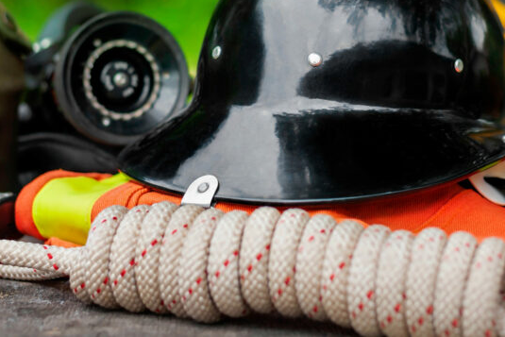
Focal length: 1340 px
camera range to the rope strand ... 86 cm.
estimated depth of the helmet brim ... 95 cm.
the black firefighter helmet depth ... 99 cm.
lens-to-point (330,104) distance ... 98 cm.
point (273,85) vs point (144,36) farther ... Point (144,36).
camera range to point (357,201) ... 93 cm.
